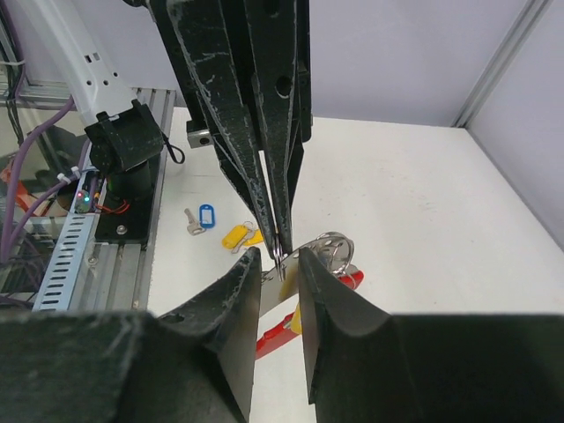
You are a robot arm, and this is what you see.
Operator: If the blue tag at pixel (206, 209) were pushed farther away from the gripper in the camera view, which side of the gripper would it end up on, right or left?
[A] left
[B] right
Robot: [A]
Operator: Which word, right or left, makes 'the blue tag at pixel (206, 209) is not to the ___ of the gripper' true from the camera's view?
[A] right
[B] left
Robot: [A]
